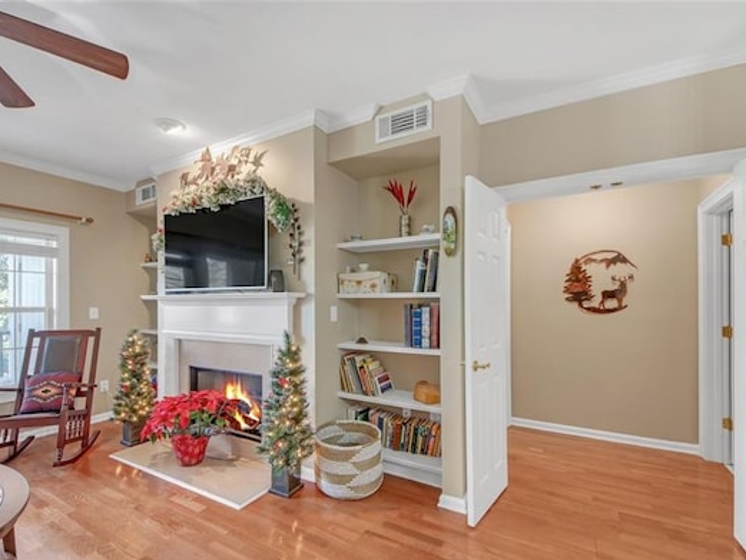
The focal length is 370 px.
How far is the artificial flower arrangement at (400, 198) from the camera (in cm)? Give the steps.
Endpoints: (401, 182), (401, 213)
Physical span ≈ 23.7 cm
Span in pixels = 213 - 182 = 31 px
Depth = focal length · physical span / span in pixels = 370 · 23.7 / 31 = 282.9 cm
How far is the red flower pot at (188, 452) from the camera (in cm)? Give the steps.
Endpoints: (170, 441), (209, 441)
Physical span ≈ 28.7 cm
Span in pixels = 209 - 170 = 39 px
Depth = focal length · physical span / span in pixels = 370 · 28.7 / 39 = 272.3 cm
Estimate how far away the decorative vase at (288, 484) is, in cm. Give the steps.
Endpoints: (270, 484), (302, 484)
Physical span ≈ 21.3 cm
Span in pixels = 302 - 270 = 32 px
Depth = focal length · physical span / span in pixels = 370 · 21.3 / 32 = 246.3 cm
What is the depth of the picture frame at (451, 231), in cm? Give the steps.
Endpoints: (449, 205), (449, 256)
Physical span ≈ 31.0 cm
Span in pixels = 256 - 205 = 51 px
Depth = focal length · physical span / span in pixels = 370 · 31.0 / 51 = 224.9 cm
